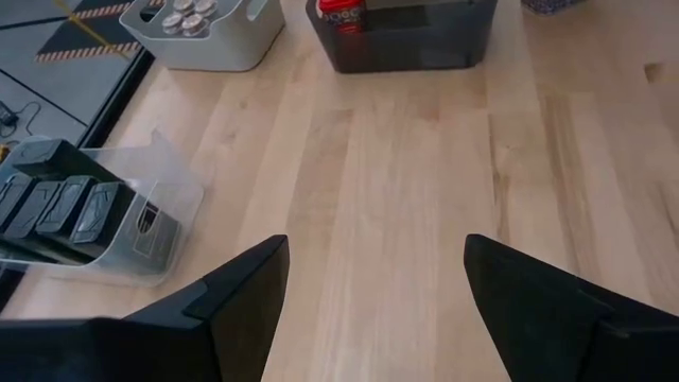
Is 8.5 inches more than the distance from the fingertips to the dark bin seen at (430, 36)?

no

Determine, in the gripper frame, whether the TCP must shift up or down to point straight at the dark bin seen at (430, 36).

up

